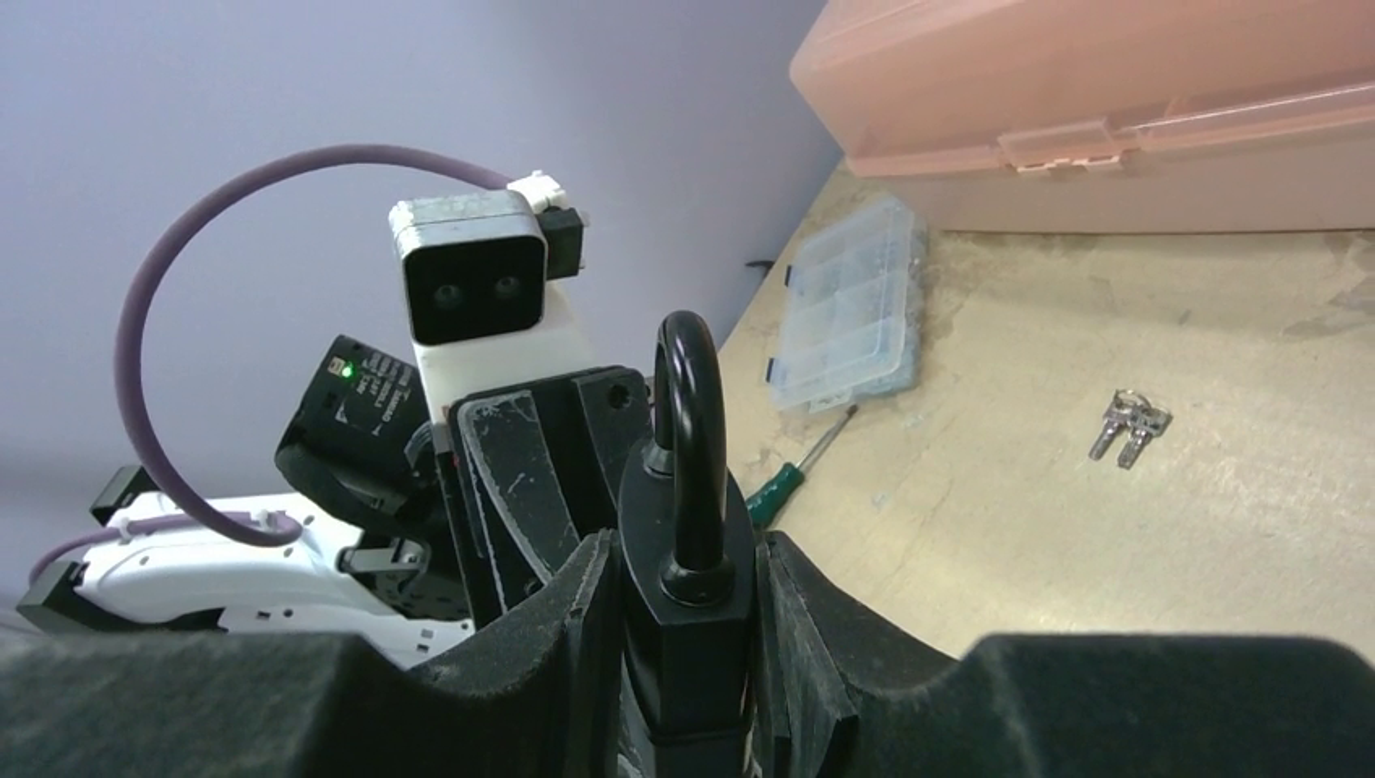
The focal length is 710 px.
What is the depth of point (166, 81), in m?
0.581
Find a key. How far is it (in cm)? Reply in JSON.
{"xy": [1148, 422], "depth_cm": 41.5}
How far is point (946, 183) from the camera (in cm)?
53.5
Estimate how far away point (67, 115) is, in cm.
55.8
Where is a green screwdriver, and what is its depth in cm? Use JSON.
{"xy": [790, 474], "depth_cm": 61.0}
